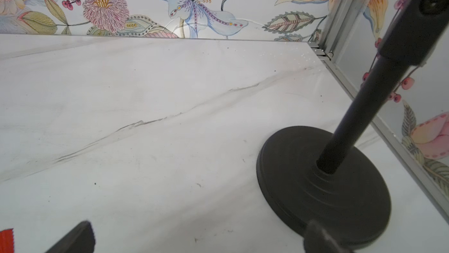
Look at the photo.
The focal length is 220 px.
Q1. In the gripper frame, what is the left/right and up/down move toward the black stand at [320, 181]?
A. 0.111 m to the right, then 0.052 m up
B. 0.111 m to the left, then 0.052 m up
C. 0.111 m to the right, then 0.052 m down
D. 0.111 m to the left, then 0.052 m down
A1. C. 0.111 m to the right, then 0.052 m down

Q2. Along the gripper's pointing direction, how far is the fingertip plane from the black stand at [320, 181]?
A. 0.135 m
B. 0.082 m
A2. B. 0.082 m

